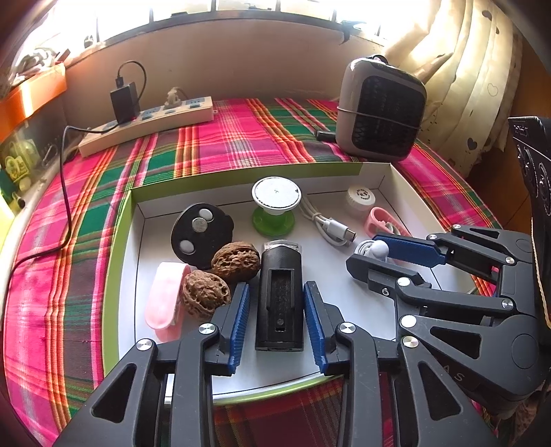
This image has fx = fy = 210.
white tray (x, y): (x=137, y=275)
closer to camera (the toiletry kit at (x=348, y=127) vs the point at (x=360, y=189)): Toiletry kit not visible.
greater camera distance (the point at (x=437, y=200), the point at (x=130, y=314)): point at (x=437, y=200)
